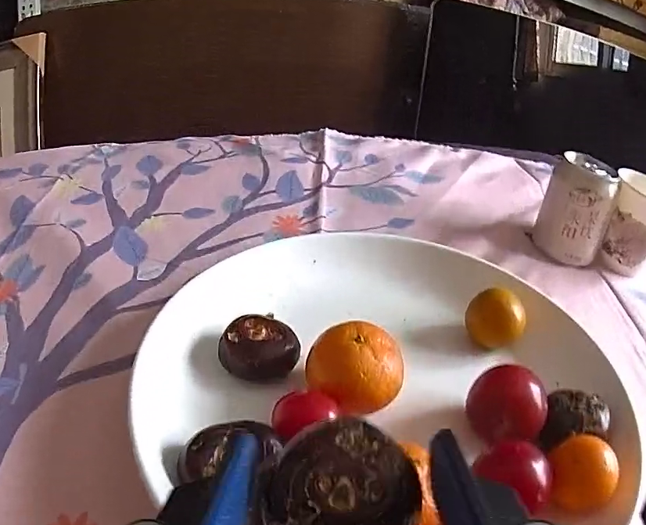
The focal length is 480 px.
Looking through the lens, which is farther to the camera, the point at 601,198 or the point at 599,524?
the point at 601,198

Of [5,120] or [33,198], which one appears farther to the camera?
[5,120]

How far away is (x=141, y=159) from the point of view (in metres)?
0.46

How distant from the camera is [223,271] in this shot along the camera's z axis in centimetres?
27.6

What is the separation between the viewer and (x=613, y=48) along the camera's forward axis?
3.319 ft

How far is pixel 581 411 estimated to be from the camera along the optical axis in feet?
0.68

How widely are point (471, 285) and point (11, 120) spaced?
102.8cm

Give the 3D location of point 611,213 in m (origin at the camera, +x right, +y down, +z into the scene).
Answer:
(0.253, -0.051, 0.369)

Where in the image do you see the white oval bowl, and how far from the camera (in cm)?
(387, 272), 31.8 cm

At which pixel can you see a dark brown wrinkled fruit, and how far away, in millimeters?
(340, 499), 101 millimeters

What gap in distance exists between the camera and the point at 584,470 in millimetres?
170

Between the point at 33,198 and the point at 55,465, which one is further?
the point at 33,198

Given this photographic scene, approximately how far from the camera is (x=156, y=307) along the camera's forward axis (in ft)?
0.95

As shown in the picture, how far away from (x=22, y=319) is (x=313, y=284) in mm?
195

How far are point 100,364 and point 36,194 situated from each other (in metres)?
0.24

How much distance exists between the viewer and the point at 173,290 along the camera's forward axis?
308 millimetres

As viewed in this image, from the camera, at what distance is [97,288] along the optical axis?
299 mm

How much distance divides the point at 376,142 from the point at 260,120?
1.936ft

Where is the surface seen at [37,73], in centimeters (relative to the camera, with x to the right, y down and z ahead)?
(-61.4, -42.8, 85.7)
